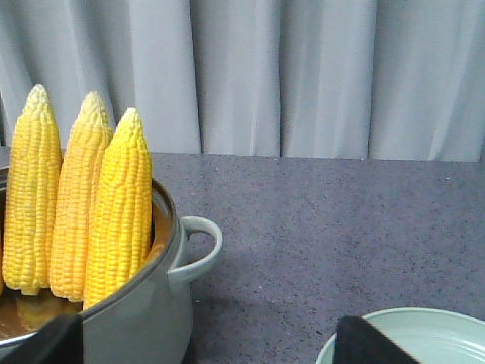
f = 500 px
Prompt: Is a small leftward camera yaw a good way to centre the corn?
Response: yes

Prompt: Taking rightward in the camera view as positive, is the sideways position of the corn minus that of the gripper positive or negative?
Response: negative

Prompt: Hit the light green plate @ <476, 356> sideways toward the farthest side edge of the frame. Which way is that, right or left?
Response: left

